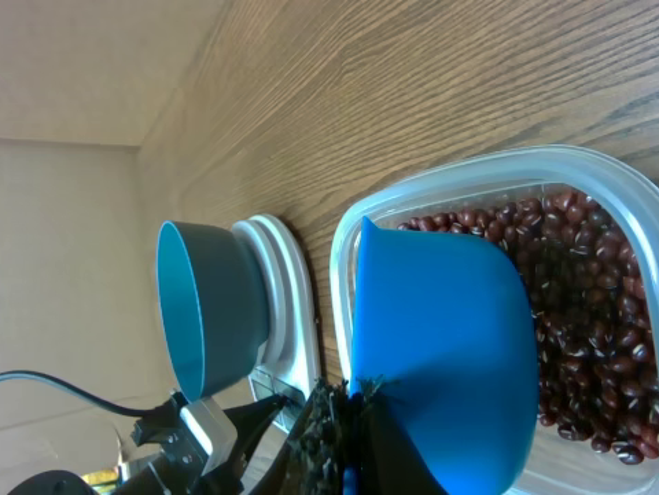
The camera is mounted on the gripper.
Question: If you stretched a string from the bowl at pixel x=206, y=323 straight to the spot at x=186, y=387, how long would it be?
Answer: 126 millimeters

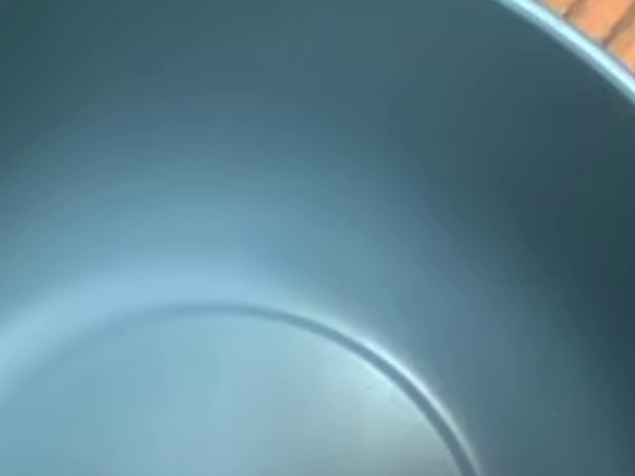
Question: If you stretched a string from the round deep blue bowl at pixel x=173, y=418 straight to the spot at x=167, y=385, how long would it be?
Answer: 6 millimeters

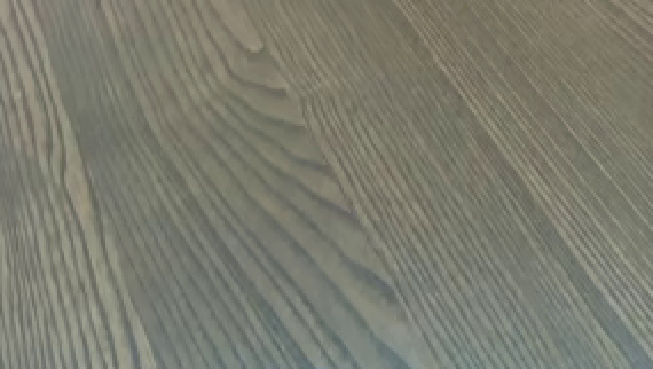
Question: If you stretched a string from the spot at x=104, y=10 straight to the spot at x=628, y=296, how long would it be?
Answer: 365 millimeters

